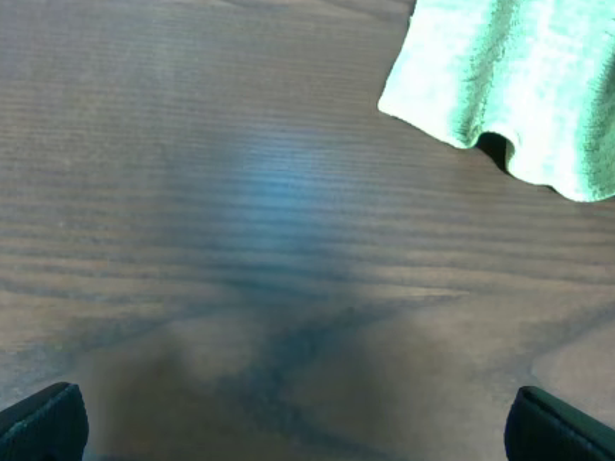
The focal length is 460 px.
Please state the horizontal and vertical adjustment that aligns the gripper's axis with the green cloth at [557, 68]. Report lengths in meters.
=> It's 0.153 meters to the right and 0.049 meters up in the gripper's frame.
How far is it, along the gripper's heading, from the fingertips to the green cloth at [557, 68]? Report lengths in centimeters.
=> 20.9 centimeters.
